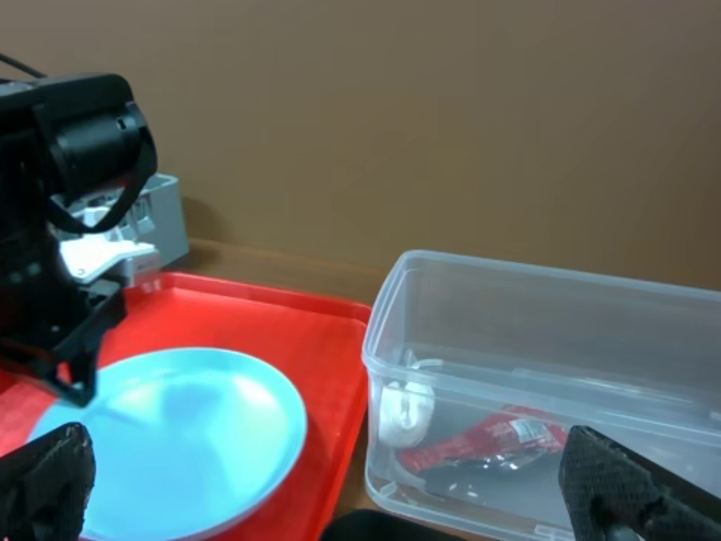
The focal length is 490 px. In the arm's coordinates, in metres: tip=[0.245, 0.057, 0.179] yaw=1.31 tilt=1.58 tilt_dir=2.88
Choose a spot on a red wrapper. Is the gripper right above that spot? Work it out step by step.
Red wrapper: pixel (506, 433)
Where the gripper would land: below the picture
Gap right in the picture ≈ 0.113 m
Gap up in the picture ≈ 0.157 m
Picture right, in the arm's axes = (cos(yaw), sin(yaw)) = (cos(1.31), sin(1.31)) = (0.258, 0.966)
Picture up, in the arm's axes = (-sin(yaw), cos(yaw)) = (-0.966, 0.258)
Move = gap right × picture right + gap up × picture up = 0.113 × (0.258, 0.966) + 0.157 × (-0.966, 0.258) = (-0.123, 0.150) m
Target = tip + move = (0.245, 0.057) + (-0.123, 0.150) = (0.122, 0.207) m
Length of the move = √((-0.123)² + 0.150²) = 0.194 m
Lined up (within 0.02 m)? 0.194 ≥ 0.02, so no
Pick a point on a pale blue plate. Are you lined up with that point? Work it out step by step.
Pale blue plate: pixel (193, 418)
Where the gripper would land: below the picture
Gap right in the picture ≈ -0.094 m
Gap up in the picture ≈ 0.212 m
Picture right, in the arm's axes = (cos(yaw), sin(yaw)) = (cos(1.31), sin(1.31)) = (0.258, 0.966)
Picture up, in the arm's axes = (-sin(yaw), cos(yaw)) = (-0.966, 0.258)
Move = gap right × picture right + gap up × picture up = -0.094 × (0.258, 0.966) + 0.212 × (-0.966, 0.258) = (-0.229, -0.036) m
Target = tip + move = (0.245, 0.057) + (-0.229, -0.036) = (0.016, 0.021) m
Length of the move = √((-0.229)² + (-0.036)²) = 0.232 m
Lined up (within 0.02 m)? 0.232 ≥ 0.02, so no
